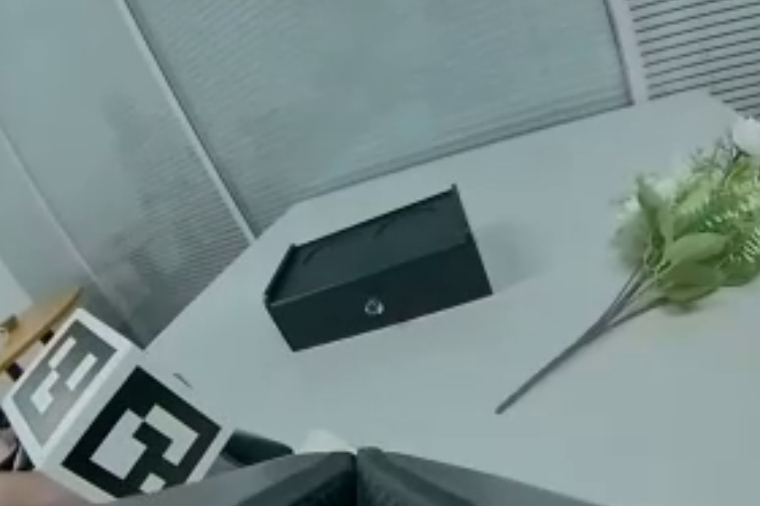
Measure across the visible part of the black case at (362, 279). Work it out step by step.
True size ≈ 23.9 cm
Edges: (270, 313), (474, 240)
Size in pixels = √((474 − 270)² + (313 − 240)²) = 217 px
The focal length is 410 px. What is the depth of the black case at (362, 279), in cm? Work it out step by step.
Depth = focal length × true size / size in pixels = 410 × 23.9 / 217 = 45.2 cm
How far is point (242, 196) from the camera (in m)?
1.225
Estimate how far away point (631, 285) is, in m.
0.334
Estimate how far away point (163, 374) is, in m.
0.164
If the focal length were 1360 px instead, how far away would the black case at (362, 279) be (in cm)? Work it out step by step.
Depth = focal length × true size / size in pixels = 1360 × 23.9 / 217 = 149.8 cm
